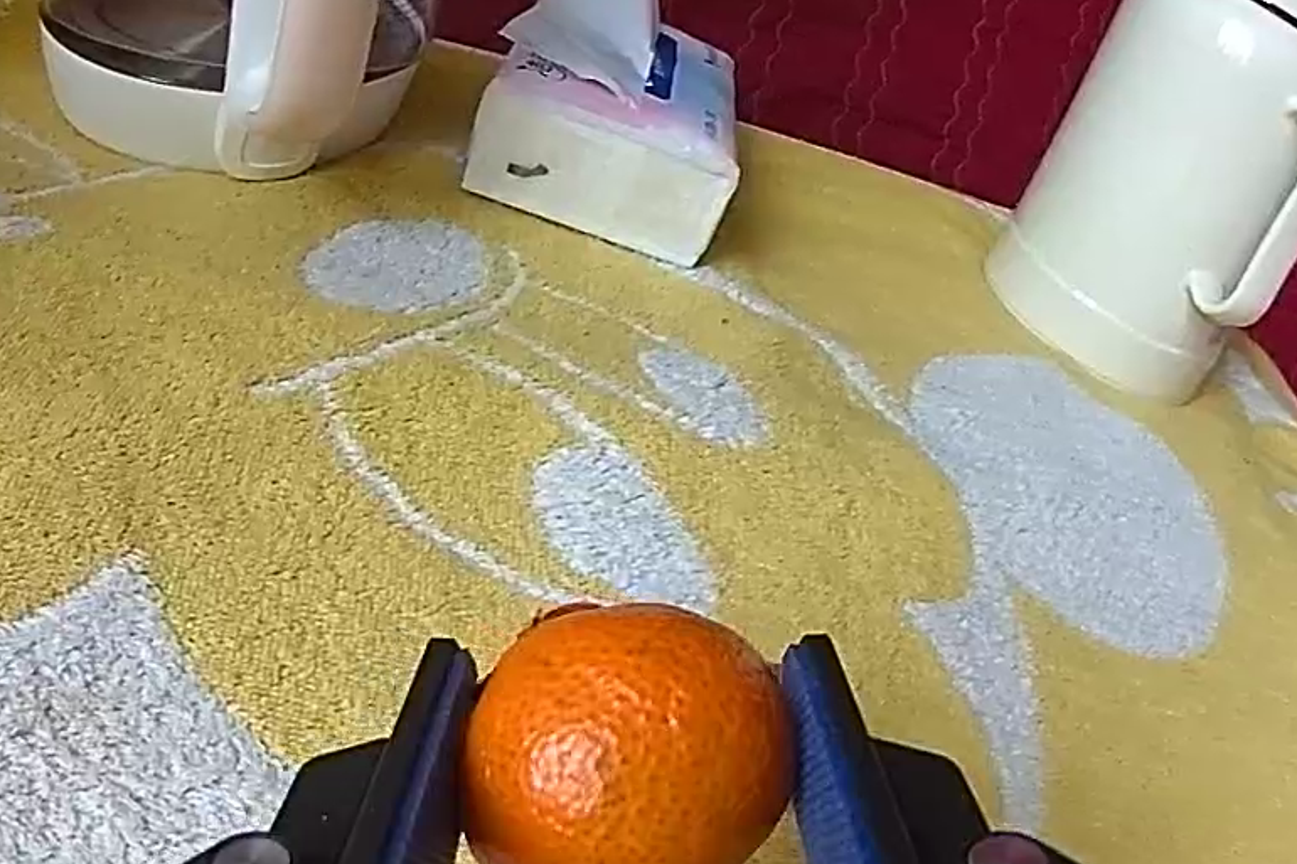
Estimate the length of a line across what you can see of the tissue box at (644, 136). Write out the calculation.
True size: about 9.1 cm
Opposite edges: (491, 82), (739, 170)
Size in the image = sqrt((739 - 491)^2 + (170 - 82)^2) = 263 px
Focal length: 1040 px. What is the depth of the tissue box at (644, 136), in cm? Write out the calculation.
Depth = focal length * true size / size in the image = 1040 * 9.1 / 263 = 36.0 cm
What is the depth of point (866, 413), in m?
0.329
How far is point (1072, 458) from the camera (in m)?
0.346
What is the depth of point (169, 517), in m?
0.206
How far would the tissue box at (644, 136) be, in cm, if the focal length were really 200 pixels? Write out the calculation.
Depth = focal length * true size / size in the image = 200 * 9.1 / 263 = 6.9 cm
